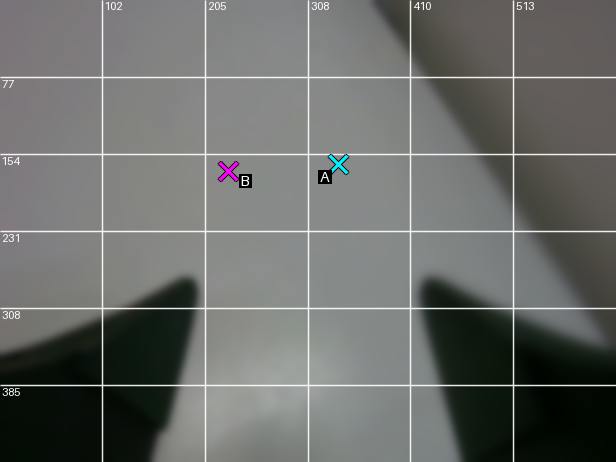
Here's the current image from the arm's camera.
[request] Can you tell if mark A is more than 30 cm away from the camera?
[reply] Yes.
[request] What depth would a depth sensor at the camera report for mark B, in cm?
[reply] 34.5
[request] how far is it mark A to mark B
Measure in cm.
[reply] 11.7
